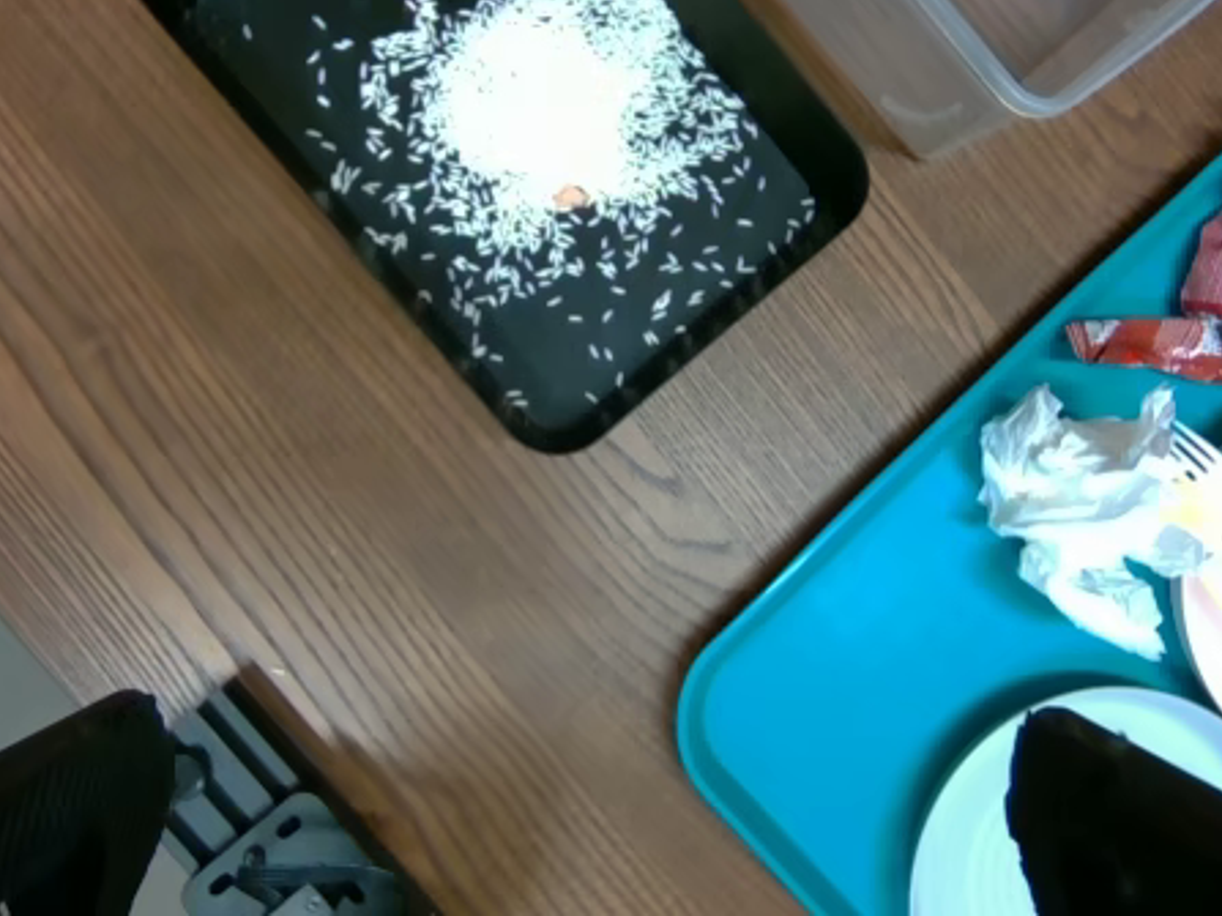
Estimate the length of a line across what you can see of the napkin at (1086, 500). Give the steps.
Physical size: about 9.6 cm
Edges: (1069, 419), (1117, 644)
Size in the image = sqrt((1117 - 1069)^2 + (644 - 419)^2) = 230 px
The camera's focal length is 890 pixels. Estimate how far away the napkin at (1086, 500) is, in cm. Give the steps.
Distance from the camera = focal length * physical size / size in the image = 890 * 9.6 / 230 = 37.1 cm
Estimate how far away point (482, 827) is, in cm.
39.2
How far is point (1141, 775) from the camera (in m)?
0.076
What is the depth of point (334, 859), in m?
0.363
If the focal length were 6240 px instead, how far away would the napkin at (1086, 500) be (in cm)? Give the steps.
Distance from the camera = focal length * physical size / size in the image = 6240 * 9.6 / 230 = 260.5 cm
